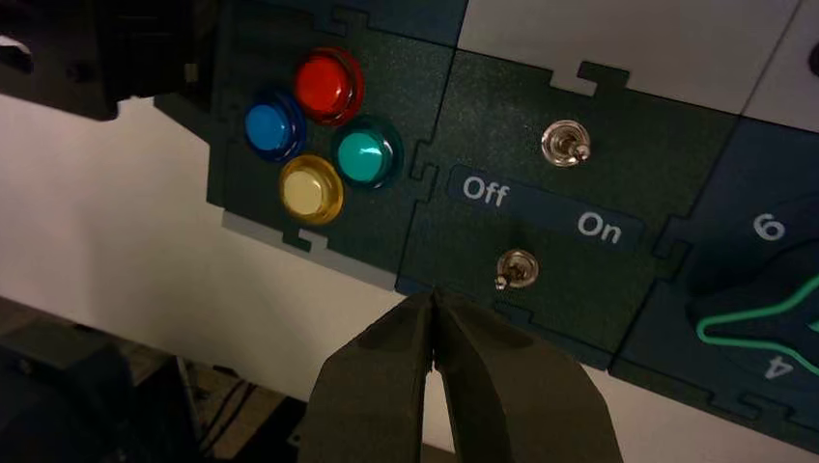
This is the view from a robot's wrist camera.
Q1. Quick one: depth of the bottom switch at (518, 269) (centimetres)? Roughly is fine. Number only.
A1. 17

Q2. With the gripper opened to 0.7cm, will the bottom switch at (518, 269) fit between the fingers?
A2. no

